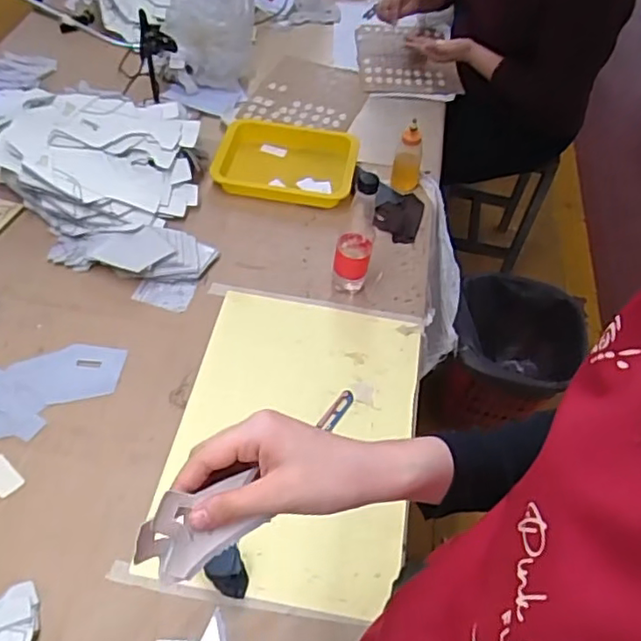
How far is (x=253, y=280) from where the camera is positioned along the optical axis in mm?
1001

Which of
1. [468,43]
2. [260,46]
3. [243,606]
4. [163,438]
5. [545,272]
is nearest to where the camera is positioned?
[243,606]

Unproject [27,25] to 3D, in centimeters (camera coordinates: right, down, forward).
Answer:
(-66.7, -67.1, 140.4)

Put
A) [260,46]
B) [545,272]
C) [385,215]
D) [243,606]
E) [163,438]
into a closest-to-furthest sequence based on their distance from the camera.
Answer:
[243,606] → [163,438] → [385,215] → [260,46] → [545,272]

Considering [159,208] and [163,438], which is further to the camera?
[159,208]

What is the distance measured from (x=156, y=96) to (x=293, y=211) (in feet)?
1.706

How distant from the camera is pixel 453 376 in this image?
1.522 metres

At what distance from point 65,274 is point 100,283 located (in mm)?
61

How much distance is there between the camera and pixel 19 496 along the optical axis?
2.460 feet

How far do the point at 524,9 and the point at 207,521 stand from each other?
1355 millimetres

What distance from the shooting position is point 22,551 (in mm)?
714

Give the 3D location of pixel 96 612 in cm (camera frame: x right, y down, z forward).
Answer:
(-24.7, 32.2, 68.0)

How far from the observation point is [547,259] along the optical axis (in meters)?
2.162

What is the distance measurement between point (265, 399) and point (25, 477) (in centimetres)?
31.5

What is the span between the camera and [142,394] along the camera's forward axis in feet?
2.783

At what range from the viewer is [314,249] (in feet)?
3.397

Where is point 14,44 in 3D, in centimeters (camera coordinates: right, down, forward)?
(-68.4, -61.7, 137.6)

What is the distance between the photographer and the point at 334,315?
0.960m

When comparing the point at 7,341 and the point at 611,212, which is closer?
the point at 7,341

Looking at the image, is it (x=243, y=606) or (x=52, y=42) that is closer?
(x=243, y=606)

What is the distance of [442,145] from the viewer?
4.299 feet

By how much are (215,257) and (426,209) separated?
0.400 metres

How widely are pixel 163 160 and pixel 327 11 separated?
913 mm
